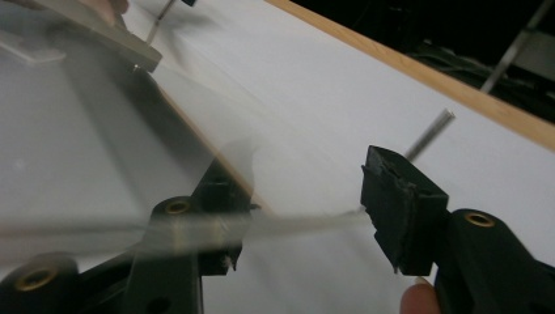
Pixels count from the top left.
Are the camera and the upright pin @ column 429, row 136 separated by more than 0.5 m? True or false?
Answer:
False
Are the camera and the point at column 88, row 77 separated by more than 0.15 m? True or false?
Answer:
True
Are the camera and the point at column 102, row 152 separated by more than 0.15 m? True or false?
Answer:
True
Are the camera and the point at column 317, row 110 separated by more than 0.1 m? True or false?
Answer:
True
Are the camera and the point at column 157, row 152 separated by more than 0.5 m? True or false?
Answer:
False
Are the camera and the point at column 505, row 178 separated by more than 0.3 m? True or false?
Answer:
False
